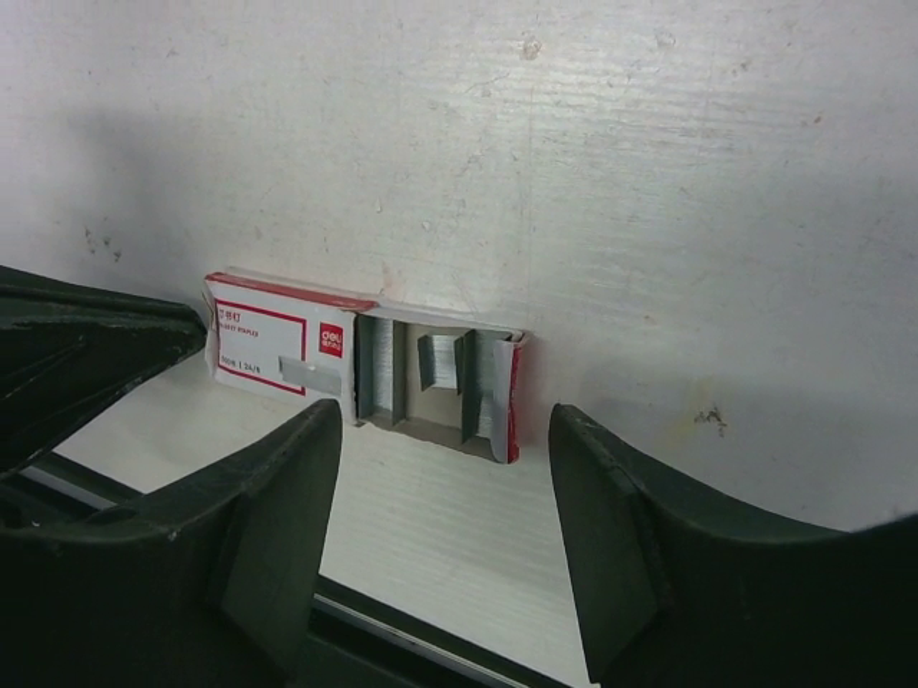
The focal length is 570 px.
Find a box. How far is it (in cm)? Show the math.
Location: (432, 376)
Opposite edges: (347, 422), (379, 302)
Apparent size = sqrt((379 - 347)^2 + (422 - 302)^2) = 124 px
Real size: about 4.1 cm
Depth = focal length * real size / apparent size = 570 * 4.1 / 124 = 18.8 cm
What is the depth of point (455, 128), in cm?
15.6
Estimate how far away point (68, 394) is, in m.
0.189
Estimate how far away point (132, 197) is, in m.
0.218
